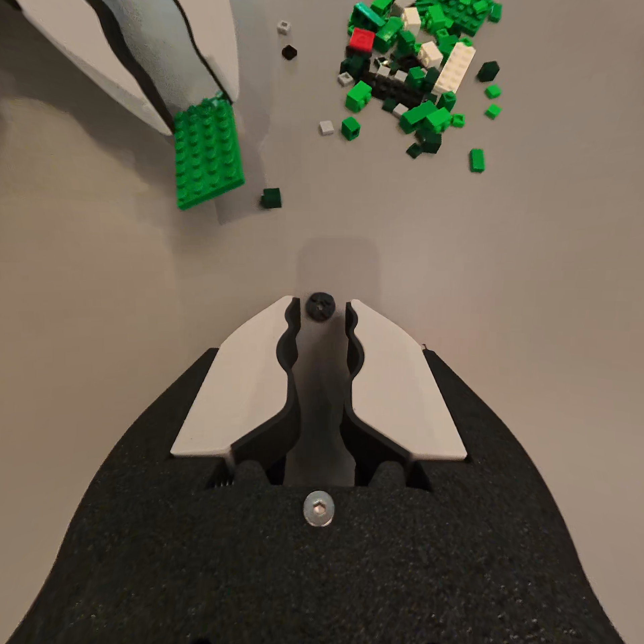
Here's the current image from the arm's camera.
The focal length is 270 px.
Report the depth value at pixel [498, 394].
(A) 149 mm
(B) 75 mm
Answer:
(A) 149 mm
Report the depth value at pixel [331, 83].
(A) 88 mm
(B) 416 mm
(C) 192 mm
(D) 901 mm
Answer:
(C) 192 mm
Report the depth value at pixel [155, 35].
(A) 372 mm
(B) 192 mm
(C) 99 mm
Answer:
(B) 192 mm
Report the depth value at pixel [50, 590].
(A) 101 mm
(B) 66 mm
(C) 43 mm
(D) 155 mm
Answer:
(C) 43 mm
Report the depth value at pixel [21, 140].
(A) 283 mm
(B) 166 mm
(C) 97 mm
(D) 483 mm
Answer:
(B) 166 mm
